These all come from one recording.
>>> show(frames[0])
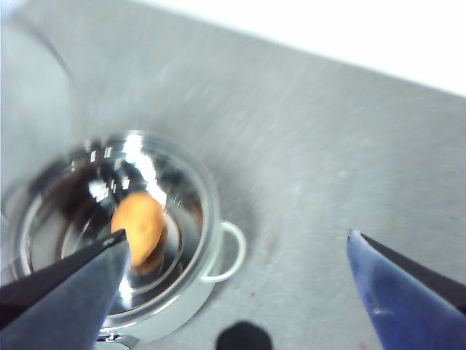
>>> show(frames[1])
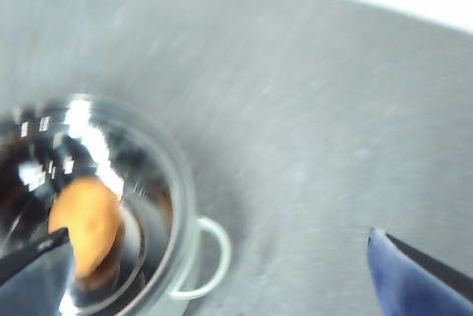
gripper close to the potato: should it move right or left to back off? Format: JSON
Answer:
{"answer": "right"}
